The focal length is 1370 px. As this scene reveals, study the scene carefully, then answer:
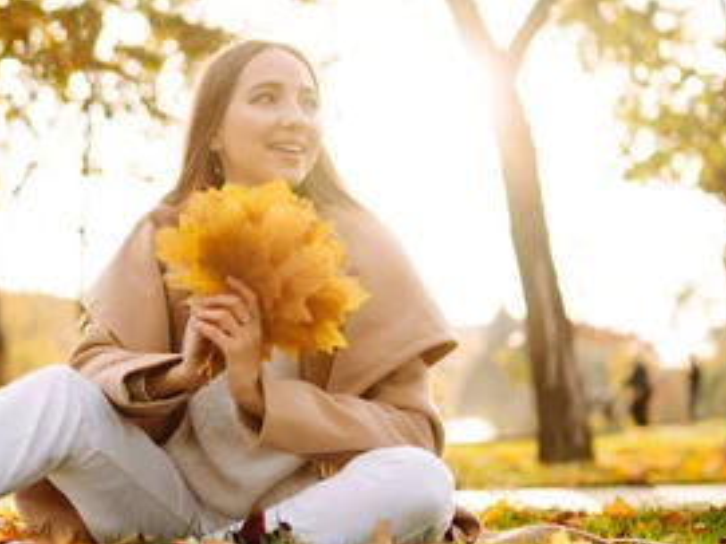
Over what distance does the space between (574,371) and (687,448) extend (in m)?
4.10

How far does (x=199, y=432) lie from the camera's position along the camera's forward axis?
4.00m

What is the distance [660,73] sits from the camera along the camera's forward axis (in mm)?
16756

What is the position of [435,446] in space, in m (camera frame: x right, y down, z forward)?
(0.21, 0.52, 4.19)

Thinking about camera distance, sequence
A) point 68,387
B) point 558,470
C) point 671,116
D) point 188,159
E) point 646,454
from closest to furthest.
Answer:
1. point 68,387
2. point 188,159
3. point 558,470
4. point 646,454
5. point 671,116

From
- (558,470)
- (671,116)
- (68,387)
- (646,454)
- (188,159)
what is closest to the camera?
(68,387)

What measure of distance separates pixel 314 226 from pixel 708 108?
54.6ft

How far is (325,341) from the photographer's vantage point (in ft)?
11.2

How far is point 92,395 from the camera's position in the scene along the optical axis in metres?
3.69

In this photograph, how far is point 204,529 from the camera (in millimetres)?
4035

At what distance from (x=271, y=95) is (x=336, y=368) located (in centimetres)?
97

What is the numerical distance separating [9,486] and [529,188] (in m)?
9.19

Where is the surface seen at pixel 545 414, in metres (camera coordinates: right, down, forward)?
(1.57, 1.23, 12.37)

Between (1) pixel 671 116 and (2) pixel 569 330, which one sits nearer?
(2) pixel 569 330

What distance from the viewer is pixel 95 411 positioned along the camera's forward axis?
3.68 metres

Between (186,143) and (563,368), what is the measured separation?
8179 millimetres

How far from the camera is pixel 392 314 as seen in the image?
410 centimetres

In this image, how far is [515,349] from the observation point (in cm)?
4843

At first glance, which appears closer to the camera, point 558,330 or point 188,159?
point 188,159

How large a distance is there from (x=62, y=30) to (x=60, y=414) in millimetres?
8014

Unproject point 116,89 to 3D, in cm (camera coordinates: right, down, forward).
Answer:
(-222, -164, 1217)

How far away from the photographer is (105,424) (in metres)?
3.70

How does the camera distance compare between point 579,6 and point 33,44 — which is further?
point 579,6
